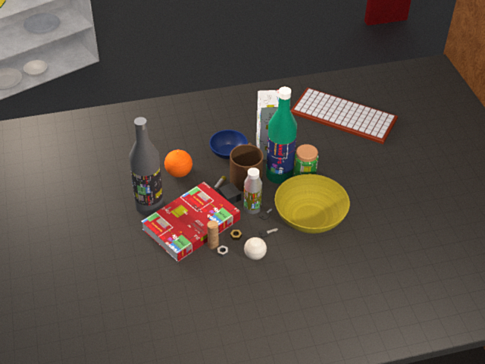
shallower of the keyboard at pixel (345, 115) and the bottle at pixel (252, 192): The bottle.
est. distance the bottle at pixel (252, 192) to the keyboard at pixel (345, 115): 0.49 meters.
the bowl at pixel (226, 142) depth from viewpoint: 2.22 meters.
the ball at pixel (255, 248) z distance from camera: 1.89 meters.
